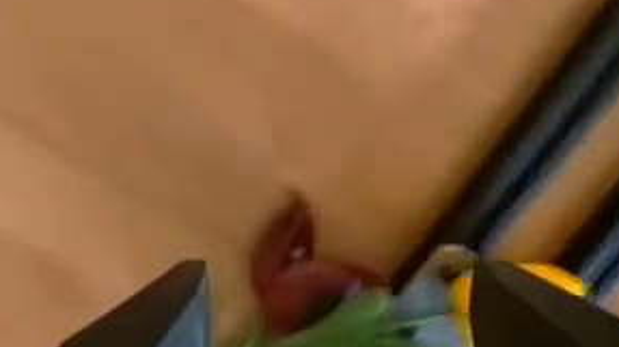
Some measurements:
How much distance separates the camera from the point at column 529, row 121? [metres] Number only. 0.29
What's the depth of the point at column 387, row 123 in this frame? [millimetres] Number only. 292
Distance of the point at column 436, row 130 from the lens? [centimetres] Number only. 29
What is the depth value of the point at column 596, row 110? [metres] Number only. 0.28
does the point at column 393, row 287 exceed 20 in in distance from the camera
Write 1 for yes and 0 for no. 0
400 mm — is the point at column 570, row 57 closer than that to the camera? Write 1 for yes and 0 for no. 1
